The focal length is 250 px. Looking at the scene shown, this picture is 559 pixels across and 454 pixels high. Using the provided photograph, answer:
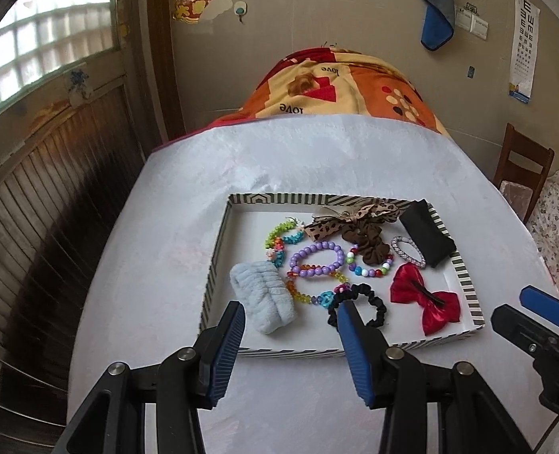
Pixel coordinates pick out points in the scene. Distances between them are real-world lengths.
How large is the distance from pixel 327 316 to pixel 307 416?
0.117m

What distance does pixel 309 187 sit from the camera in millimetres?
422

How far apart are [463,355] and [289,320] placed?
0.230m

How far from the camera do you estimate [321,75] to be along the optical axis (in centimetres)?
58.6

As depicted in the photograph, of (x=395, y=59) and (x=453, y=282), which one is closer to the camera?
(x=453, y=282)

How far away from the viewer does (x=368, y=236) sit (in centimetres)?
32.3

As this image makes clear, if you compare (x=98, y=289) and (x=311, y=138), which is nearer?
(x=98, y=289)

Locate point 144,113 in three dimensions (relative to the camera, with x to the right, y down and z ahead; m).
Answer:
(-0.404, -0.343, 0.597)

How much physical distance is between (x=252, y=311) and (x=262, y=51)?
72.9 cm

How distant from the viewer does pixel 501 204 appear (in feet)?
1.377

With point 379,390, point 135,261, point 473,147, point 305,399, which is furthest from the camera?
point 473,147

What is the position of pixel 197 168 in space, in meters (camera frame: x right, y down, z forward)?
(-0.157, -0.115, 0.445)

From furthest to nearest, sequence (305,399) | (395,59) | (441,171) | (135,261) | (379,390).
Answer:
(395,59), (441,171), (135,261), (305,399), (379,390)

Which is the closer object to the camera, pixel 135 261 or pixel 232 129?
pixel 135 261

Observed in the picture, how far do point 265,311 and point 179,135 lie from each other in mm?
759

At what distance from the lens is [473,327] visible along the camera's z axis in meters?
0.217

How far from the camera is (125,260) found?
1.042 ft

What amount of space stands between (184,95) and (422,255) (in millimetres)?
830

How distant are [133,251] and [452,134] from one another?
108.7 centimetres

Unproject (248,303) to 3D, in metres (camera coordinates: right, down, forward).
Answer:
(-0.033, 0.080, 0.249)

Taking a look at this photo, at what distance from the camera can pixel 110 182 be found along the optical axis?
0.483 metres

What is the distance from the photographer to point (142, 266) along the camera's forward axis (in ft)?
1.020

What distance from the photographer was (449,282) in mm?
284
